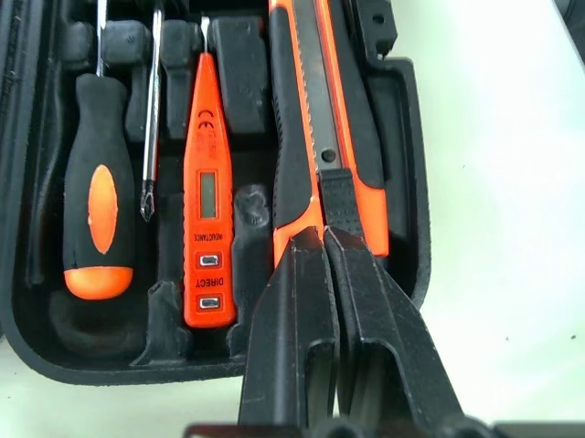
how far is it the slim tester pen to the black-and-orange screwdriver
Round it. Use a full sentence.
The slim tester pen and the black-and-orange screwdriver sit about 4 centimetres from each other.
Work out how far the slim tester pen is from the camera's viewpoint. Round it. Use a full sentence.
Relative to the camera, the slim tester pen sits at a depth of 13 centimetres.
